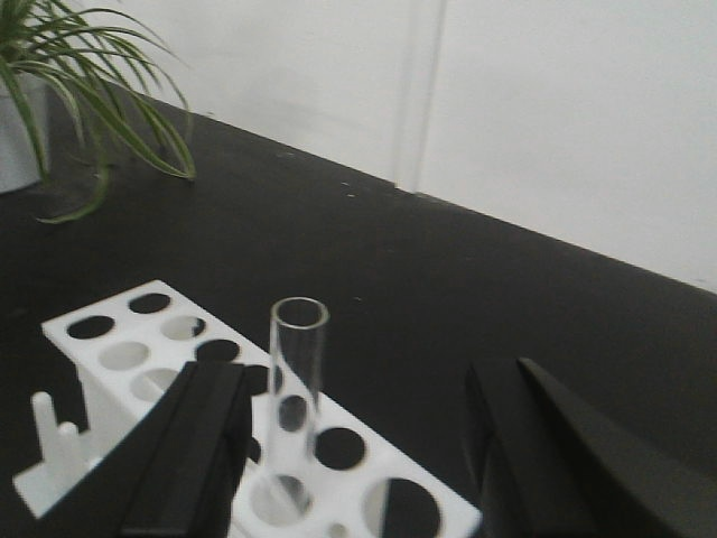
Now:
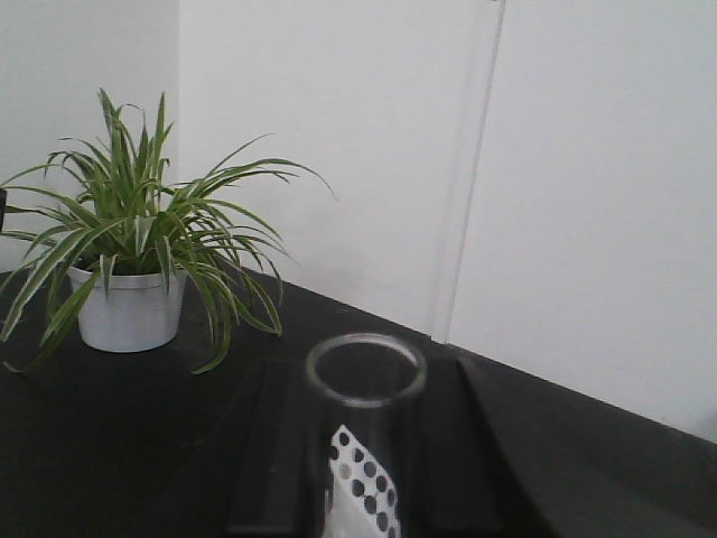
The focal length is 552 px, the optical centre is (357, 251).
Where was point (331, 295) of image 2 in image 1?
[275, 137]
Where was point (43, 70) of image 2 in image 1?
out of view
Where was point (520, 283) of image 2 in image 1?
[516, 101]
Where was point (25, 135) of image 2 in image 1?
out of view
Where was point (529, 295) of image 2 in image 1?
[527, 118]
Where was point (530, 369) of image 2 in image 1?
[523, 222]
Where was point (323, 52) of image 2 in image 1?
out of view
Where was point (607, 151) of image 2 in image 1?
out of view
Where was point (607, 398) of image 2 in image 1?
[625, 257]
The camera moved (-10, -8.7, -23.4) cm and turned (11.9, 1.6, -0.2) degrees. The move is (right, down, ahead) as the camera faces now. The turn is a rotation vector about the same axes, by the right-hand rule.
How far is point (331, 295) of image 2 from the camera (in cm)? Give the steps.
Same point in image 1: (275, 137)
Lens distortion: small
Corrected for the turn = (275, 137) rotated by (-11.9, -1.6, 0.2) degrees = (261, 253)
Shift in x = 261 - 331 = -70 px
Pixels from centre = 261 - 357 = -96 px
Depth = (focal length * move right - pixels from centre * move ahead) / shift = (552 * (-10) - (-96) * (-23.4)) / (-70) = (-5520 - 2246.4) / (-70) = -7766.4 / (-70) = 110.9 cm
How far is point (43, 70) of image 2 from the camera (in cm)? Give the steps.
Same point in image 1: out of view, so can't triangulate
Depth by eye ~ 101.2 cm
